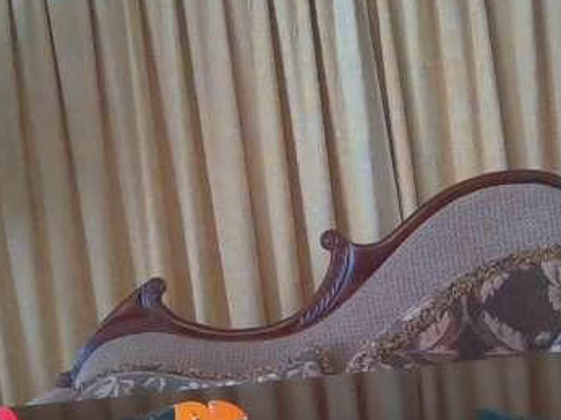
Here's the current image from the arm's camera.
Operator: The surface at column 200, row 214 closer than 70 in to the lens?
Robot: no
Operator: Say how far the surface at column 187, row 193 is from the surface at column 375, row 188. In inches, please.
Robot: 28.6 in
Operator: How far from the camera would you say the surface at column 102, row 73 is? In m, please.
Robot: 2.545 m
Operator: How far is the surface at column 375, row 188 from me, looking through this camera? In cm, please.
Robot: 234.8 cm
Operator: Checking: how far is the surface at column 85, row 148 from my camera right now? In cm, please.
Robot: 254.7 cm
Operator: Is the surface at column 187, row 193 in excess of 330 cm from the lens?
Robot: no
